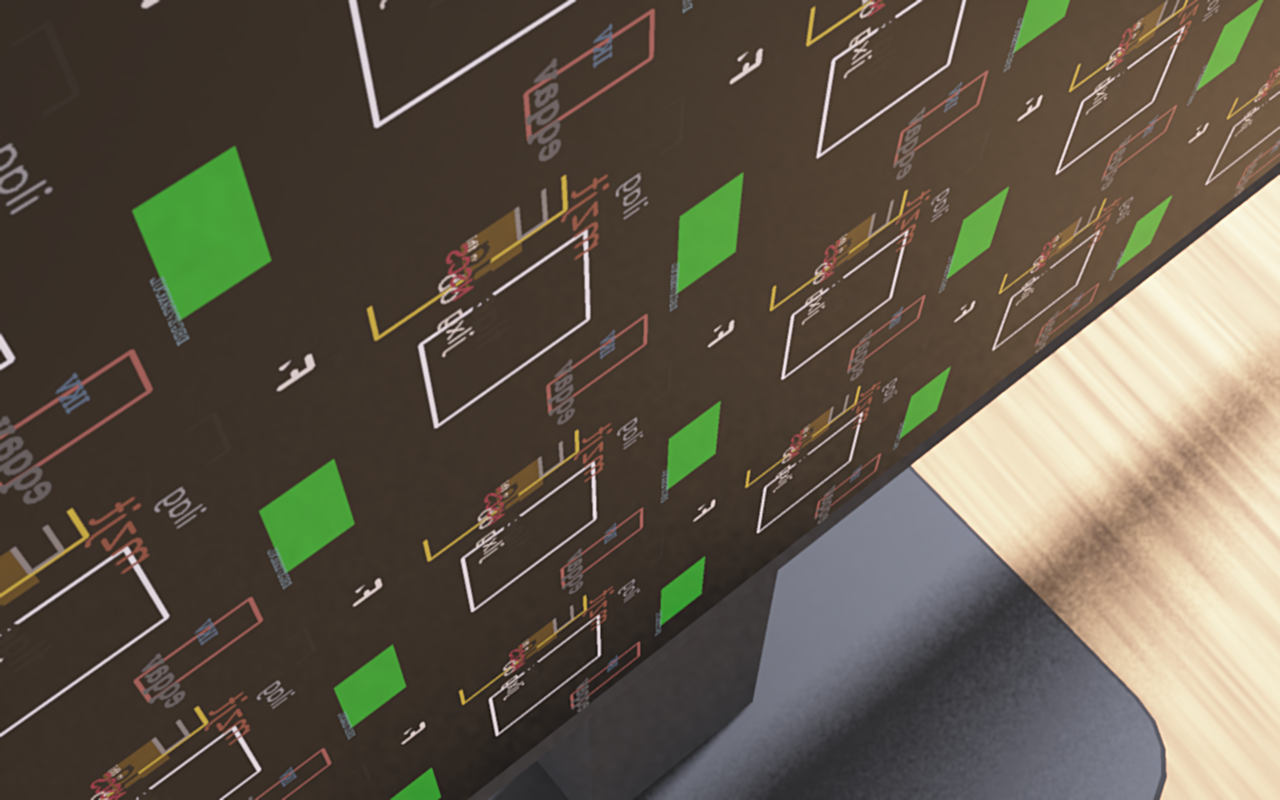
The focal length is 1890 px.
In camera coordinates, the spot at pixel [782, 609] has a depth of 52.4 centimetres.
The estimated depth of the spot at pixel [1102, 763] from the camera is 50.4 centimetres.
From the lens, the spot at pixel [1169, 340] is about 57.5 centimetres away.
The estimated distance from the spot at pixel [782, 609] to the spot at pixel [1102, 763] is 9.4 centimetres.
